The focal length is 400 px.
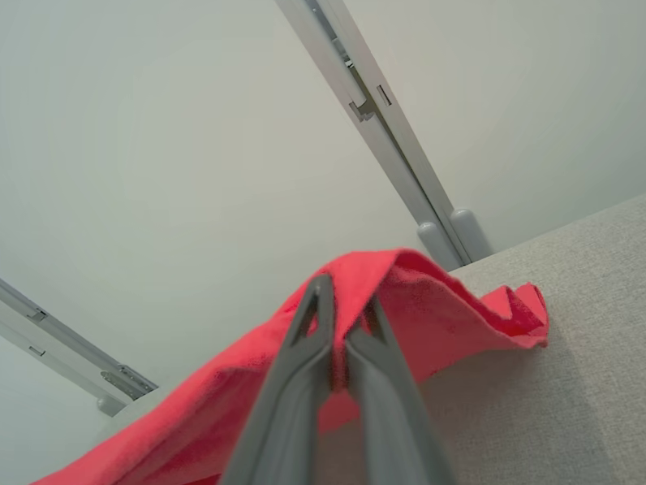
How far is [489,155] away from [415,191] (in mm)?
135

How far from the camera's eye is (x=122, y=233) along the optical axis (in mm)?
879

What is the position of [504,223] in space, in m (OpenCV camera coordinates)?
(0.332, -0.033, 0.728)

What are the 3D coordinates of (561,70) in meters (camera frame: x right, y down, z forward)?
(0.337, -0.243, 0.561)

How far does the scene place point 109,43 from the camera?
0.647 metres

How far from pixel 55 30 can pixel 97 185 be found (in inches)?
11.25

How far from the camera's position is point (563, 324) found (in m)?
0.301

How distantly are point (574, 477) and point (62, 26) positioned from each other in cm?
85.6

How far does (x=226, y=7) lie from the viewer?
592mm

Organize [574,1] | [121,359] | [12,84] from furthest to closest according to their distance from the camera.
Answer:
[121,359]
[12,84]
[574,1]

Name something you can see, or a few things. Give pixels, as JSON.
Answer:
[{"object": "garment", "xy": [454, 311]}]

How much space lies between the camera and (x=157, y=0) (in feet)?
1.967

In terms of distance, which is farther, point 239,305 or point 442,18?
point 239,305

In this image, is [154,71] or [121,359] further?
[121,359]

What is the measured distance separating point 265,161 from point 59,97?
1.267 feet

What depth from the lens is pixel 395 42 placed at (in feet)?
1.909

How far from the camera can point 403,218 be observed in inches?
29.80

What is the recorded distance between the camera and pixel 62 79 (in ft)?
2.272
